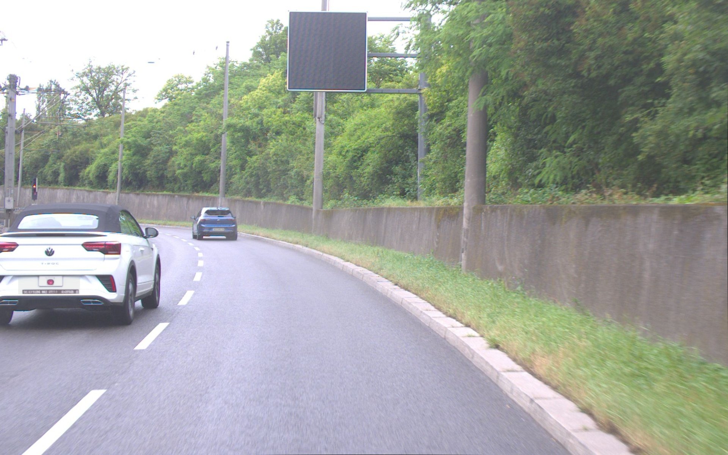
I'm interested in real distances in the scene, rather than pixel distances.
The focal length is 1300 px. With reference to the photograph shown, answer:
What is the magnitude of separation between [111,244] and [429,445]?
757 centimetres

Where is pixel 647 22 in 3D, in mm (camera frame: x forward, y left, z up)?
(15870, -3498, 2431)

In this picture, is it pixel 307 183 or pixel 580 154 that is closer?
pixel 580 154

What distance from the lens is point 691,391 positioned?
8264mm

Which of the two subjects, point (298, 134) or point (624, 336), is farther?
point (298, 134)

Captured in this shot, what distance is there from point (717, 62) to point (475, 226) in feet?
30.4

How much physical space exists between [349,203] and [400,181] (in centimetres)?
579

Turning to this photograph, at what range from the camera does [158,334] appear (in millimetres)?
15336

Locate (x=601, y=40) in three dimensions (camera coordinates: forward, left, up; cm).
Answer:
(1564, -288, 219)

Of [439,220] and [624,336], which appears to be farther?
[439,220]

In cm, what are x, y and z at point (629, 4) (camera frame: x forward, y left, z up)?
(1592, -328, 266)

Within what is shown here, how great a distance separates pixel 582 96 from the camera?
16.8 meters

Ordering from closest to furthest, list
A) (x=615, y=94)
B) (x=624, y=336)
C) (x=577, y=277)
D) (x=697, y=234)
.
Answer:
1. (x=697, y=234)
2. (x=624, y=336)
3. (x=577, y=277)
4. (x=615, y=94)

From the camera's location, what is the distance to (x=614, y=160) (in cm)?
2008

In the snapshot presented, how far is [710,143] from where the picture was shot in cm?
1631

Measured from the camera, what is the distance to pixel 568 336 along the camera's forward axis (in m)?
12.0

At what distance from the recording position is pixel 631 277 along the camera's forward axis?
13004 mm

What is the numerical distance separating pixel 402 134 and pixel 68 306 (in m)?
28.2

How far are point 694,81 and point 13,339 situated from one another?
813 cm

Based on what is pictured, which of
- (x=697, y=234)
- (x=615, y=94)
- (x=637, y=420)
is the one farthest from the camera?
(x=615, y=94)

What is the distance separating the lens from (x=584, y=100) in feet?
55.1

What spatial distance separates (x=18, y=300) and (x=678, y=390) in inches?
339

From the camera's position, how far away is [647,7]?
15.5m
